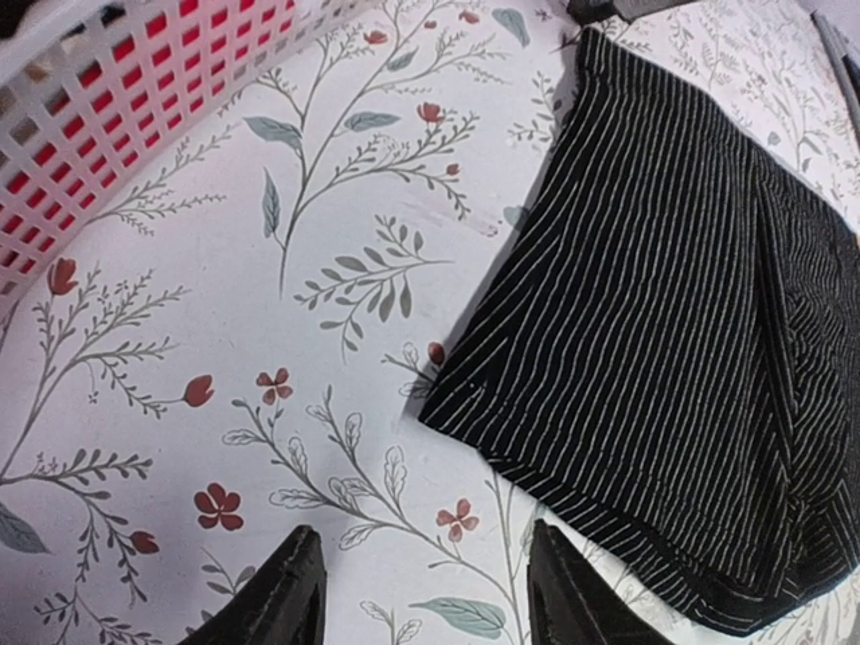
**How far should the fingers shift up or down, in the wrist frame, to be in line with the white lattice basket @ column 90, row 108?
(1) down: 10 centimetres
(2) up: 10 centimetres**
2

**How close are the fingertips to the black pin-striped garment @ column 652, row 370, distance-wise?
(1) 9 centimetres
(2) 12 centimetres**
2

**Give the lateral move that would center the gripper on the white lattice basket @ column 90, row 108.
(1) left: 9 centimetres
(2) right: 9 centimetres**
1

